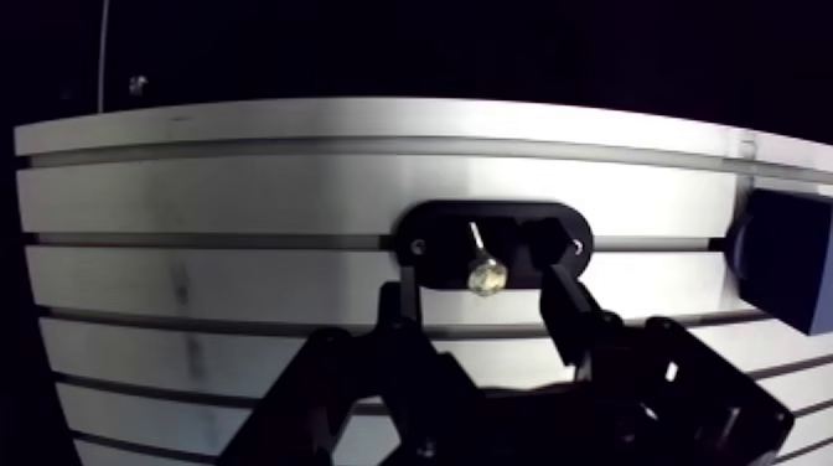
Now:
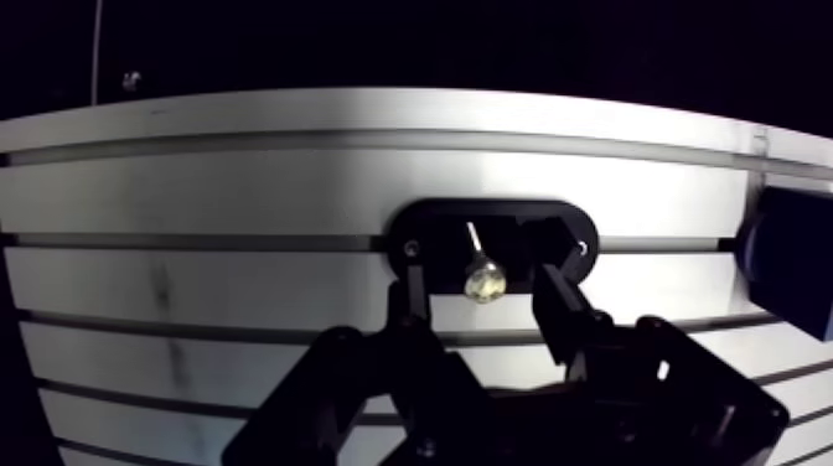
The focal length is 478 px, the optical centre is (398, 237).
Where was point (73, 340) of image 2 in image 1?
[92, 335]
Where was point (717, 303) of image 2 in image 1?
[707, 299]
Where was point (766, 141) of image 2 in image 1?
[755, 146]
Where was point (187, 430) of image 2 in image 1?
[202, 421]
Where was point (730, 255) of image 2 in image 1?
[720, 255]
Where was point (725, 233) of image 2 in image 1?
[715, 233]
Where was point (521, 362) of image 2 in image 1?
[521, 355]
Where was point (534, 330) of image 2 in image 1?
[538, 324]
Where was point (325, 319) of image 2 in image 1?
[333, 313]
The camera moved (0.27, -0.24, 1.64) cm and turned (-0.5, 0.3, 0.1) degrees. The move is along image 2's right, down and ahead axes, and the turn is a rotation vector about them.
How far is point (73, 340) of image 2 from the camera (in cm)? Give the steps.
Same point in image 1: (92, 335)
Lens distortion: too large to triangulate
Estimated depth ≈ 23.9 cm
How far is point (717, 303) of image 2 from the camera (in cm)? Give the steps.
Same point in image 1: (707, 299)
Lens distortion: too large to triangulate
Estimated depth ≈ 24.0 cm
